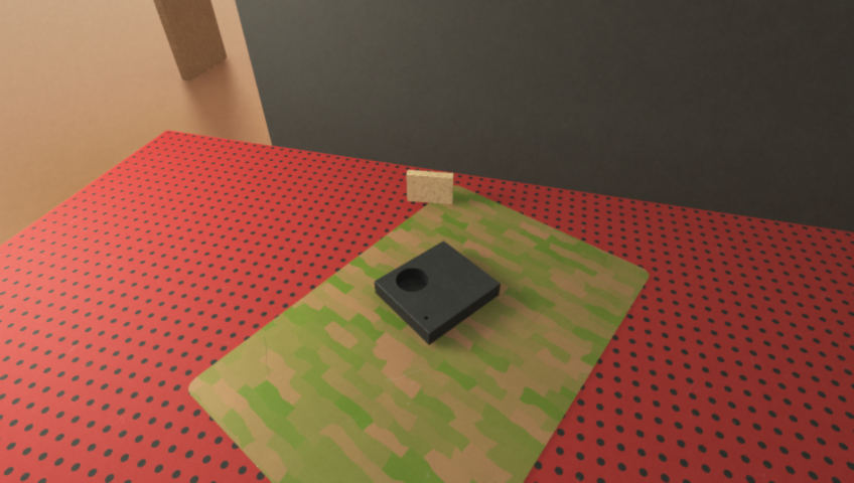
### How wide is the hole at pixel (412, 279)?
1.3 inches

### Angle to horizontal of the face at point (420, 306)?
0°

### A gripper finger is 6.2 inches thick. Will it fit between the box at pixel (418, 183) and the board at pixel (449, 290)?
no

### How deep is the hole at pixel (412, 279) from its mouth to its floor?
0.6 inches

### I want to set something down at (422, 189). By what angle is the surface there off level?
90°

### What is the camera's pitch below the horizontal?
42°

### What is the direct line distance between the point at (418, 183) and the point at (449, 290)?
6.9 inches

